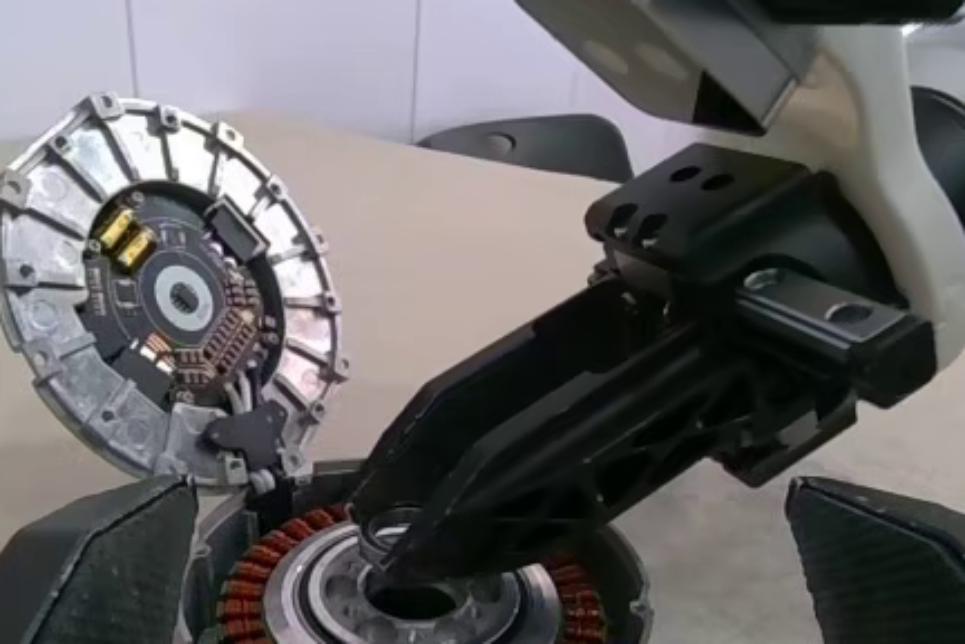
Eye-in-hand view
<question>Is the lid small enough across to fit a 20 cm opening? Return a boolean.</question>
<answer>true</answer>
